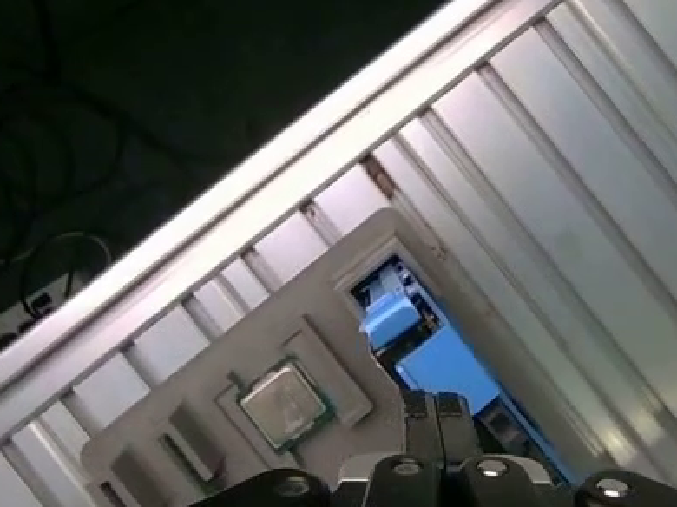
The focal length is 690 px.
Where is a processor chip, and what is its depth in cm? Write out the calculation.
Location: (283, 405)
Endpoints: (262, 377), (305, 433)
Apparent size = sqrt((305 - 262)**2 + (433 - 377)**2) = 71 px
Physical size ~ 3.6 cm
Distance = focal length * physical size / apparent size = 690 * 3.6 / 71 = 35.0 cm
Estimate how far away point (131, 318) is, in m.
0.36
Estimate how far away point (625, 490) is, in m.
0.11
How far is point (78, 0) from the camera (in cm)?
118.6
